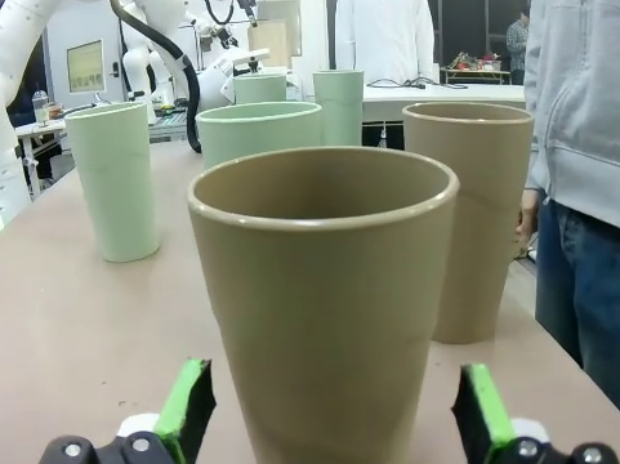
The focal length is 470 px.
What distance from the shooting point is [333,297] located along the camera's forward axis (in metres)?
0.11

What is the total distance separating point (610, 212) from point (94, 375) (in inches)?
21.06

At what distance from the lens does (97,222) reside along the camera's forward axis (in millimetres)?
487

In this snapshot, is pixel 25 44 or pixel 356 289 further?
pixel 25 44

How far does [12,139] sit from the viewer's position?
86.1 cm

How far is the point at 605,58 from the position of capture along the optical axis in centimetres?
43.0

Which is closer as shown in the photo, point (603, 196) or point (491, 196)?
point (491, 196)

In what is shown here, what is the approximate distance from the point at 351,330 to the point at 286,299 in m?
0.02

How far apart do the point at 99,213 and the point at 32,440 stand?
29.0 centimetres

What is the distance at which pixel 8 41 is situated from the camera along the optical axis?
77.0 centimetres

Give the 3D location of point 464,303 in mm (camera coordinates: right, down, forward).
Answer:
(93, 43, 270)

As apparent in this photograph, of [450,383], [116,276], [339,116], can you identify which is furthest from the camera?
[339,116]

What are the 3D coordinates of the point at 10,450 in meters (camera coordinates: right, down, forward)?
(-0.186, 0.138, 0.230)

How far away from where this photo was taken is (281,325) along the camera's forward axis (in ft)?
0.39

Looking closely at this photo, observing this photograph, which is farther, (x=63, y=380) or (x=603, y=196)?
(x=603, y=196)

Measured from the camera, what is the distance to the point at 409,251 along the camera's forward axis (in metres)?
0.11

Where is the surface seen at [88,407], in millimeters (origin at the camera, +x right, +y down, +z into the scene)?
(-143, 115, 268)

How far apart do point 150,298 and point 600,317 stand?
511 mm

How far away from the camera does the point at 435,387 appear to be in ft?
0.80

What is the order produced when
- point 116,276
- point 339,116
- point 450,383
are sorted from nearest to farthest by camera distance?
point 450,383
point 116,276
point 339,116

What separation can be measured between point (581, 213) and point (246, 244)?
1.790 feet

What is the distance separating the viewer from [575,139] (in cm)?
49.9

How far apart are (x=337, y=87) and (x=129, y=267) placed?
43.7 cm
